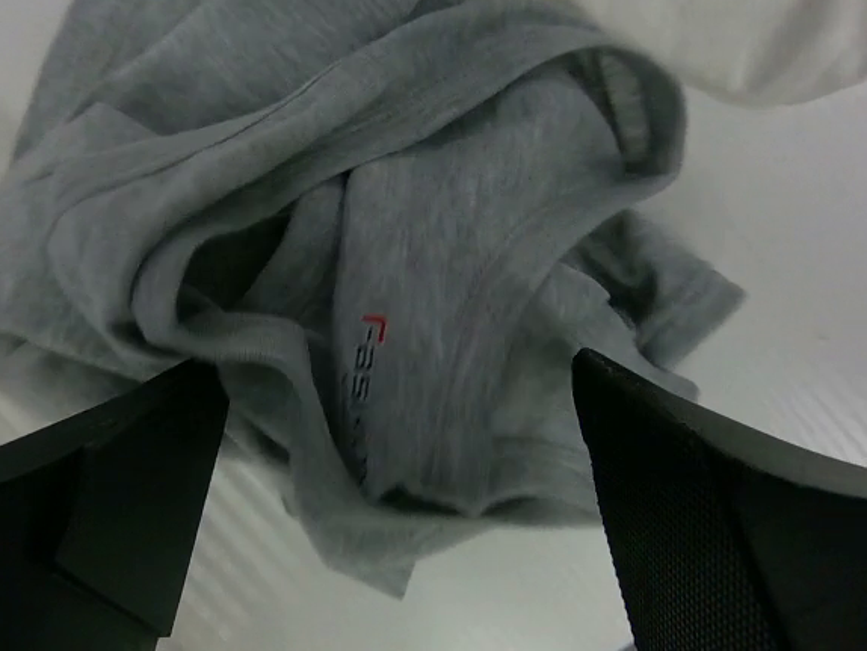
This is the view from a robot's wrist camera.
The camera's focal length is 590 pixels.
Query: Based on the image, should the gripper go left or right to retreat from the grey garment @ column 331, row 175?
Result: Right
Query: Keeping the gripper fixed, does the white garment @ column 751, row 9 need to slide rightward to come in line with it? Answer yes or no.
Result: No
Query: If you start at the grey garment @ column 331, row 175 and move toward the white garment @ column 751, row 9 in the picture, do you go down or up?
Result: Up
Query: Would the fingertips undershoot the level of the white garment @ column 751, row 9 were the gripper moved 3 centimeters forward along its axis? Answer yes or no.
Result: Yes
